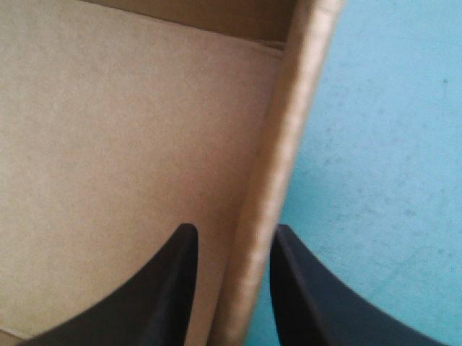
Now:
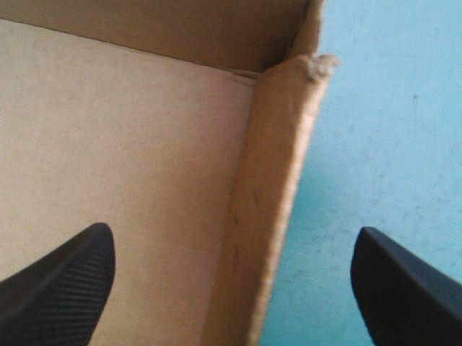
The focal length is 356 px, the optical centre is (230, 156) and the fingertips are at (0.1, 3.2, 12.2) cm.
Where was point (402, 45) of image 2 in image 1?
[434, 30]
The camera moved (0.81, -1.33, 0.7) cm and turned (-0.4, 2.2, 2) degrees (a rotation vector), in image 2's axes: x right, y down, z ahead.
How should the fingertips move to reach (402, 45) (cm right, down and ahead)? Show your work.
Same point in image 1: (434, 30)
Lens distortion: small
With the camera's turn undone = (434, 30) rotated by (0.4, -2.2, -2) degrees = (412, 23)
Disparity in y = 23 - 45 = -22 px
Pixels from centre = 23 - 156 = -133 px
Depth = (focal length * move down - pixels from centre * move ahead) / disparity = (356 * (-1.33) - (-133) * 0.7) / (-22) = (-473.48 - (-93.1)) / (-22) = -380.38 / (-22) = 17.3 cm
Right of the camera = (x - centre x) * depth / focal length = (402 - 230) * 17.3 / 356 = 8.4 cm
Down from the camera = (y - centre y) * depth / focal length = (45 - 156) * 17.3 / 356 = -5.4 cm
Offset = (right, down, depth) - fingertips = (8.4, -5.4, 17.3) - (0.1, 3.2, 12.2) = (8.3, -8.6, 5.1) cm
Between the fingers? no
